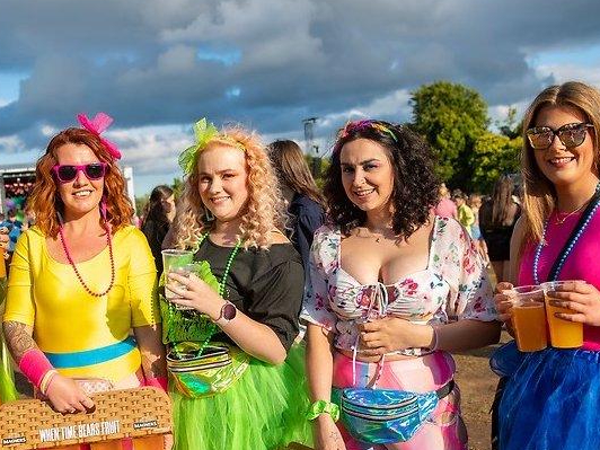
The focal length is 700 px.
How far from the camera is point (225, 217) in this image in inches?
116

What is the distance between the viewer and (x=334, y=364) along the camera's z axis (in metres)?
2.78

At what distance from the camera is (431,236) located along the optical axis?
2.78 metres

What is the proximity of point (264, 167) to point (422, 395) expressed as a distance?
1.16 meters

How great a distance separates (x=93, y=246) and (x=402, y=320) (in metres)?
1.32

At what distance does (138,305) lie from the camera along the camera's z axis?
288 cm

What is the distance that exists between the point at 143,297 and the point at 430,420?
4.08ft

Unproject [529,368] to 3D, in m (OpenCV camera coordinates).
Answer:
(0.79, 0.49, 2.46)

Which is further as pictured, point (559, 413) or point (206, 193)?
point (206, 193)

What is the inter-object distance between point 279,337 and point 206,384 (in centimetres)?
34

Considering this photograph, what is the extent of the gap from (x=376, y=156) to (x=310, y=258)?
516 millimetres

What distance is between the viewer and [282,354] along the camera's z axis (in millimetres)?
2821

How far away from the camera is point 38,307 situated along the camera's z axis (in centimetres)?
283

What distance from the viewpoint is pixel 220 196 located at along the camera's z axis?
2.91m

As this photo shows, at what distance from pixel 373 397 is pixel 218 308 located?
2.19 ft

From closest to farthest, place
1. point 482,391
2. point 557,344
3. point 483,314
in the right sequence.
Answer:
point 557,344, point 483,314, point 482,391

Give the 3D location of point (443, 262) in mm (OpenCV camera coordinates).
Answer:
(546, 144, 2728)

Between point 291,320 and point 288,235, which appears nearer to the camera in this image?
point 291,320

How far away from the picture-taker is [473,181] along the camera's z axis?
52503 mm

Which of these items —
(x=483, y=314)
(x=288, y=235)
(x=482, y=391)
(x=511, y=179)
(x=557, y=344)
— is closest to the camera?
(x=557, y=344)

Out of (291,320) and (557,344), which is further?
(291,320)

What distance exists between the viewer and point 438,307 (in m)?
2.72

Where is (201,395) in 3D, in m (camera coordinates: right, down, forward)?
(-0.40, 0.69, 2.77)
